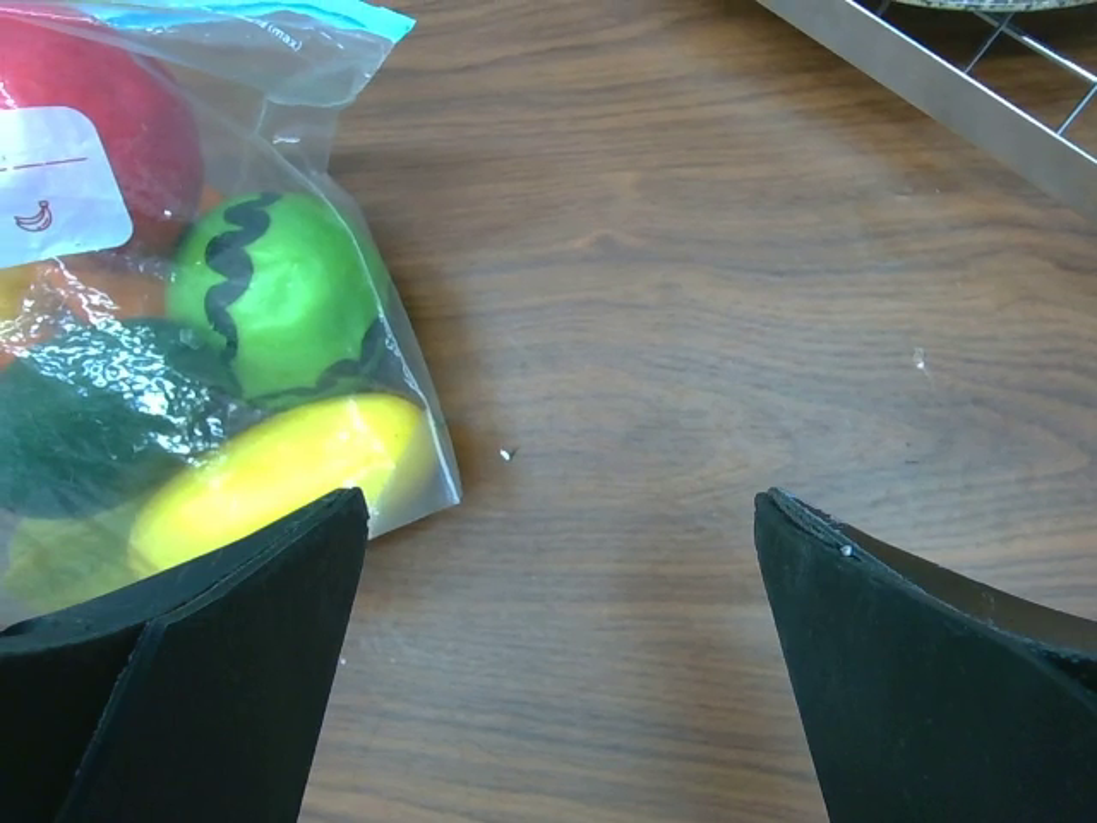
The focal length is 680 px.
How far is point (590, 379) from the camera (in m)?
0.28
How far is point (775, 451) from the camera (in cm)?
25.8
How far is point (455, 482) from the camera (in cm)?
25.3
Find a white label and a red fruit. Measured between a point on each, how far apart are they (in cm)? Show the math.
White label: at (62, 206), depth ≈ 18.9 cm
Red fruit: at (124, 93), depth ≈ 19.9 cm
Offset in the image plane ≈ 3.9 cm
Depth offset = 19.9 - 18.9 = 1.0 cm
Distance = sqrt(offset in the image plane^2 + depth offset^2) = sqrt(3.9^2 + 1.0^2) = 4.0 cm
